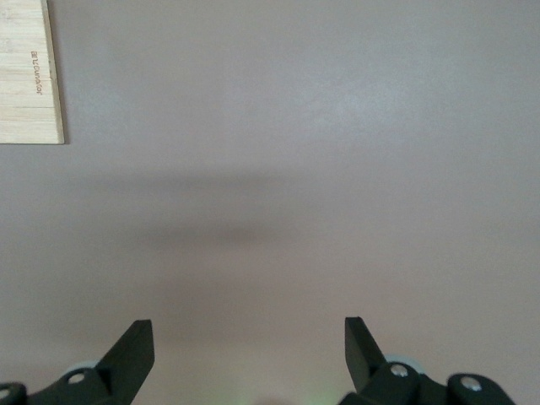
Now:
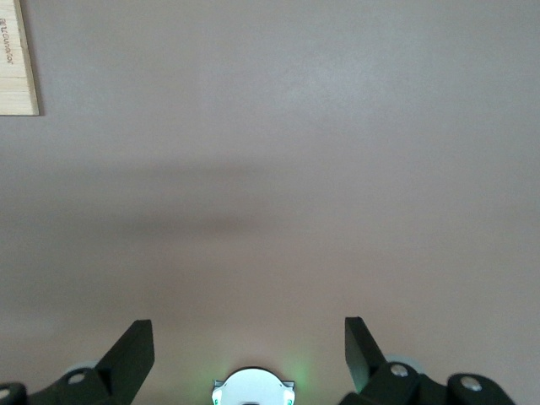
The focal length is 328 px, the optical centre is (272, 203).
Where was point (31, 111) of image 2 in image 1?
[57, 140]
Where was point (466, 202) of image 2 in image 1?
[509, 237]
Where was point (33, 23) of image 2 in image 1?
[63, 54]
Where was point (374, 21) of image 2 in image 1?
[407, 47]
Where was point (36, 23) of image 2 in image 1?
[66, 54]
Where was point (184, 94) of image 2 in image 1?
[207, 122]
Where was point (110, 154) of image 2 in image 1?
[131, 183]
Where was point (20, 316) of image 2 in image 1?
[38, 344]
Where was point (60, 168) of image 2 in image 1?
[82, 196]
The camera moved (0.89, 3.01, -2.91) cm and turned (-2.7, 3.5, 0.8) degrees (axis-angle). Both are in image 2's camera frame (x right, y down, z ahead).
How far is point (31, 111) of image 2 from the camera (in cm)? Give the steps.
In image 1: (57, 140)
Lens distortion: small
Corrected for the turn = (57, 140) rotated by (2.7, -3.5, -0.8) degrees = (24, 124)
Shift in y = 124 - 111 = 13 px
Pixels from centre = 124 - 203 = -79 px
Depth = (focal length * move down - pixels from centre * move ahead) / shift = (328 * 3.01 - (-79) * (-2.91)) / 13 = (987.28 - 229.89) / 13 = 757.39 / 13 = 58.3 cm
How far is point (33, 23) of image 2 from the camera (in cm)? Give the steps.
In image 1: (63, 54)
Lens distortion: small
Corrected for the turn = (63, 54) rotated by (2.7, -3.5, -0.8) degrees = (26, 31)
Shift in y = 31 - 23 = 8 px, too small to triangulate
Depth ~ 55.2 cm
